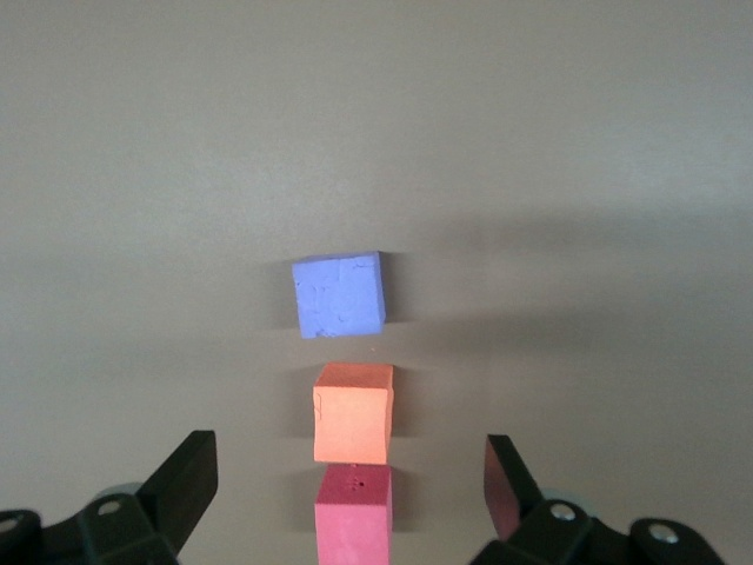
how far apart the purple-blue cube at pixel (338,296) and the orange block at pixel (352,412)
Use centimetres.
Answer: 9.6 cm
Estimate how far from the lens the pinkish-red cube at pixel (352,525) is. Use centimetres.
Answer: 37.6 cm
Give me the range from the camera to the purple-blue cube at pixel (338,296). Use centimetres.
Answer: 34.4 cm
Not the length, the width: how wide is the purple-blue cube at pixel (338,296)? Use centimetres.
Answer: 6.5 cm
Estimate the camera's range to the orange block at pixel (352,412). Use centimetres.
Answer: 36.5 cm
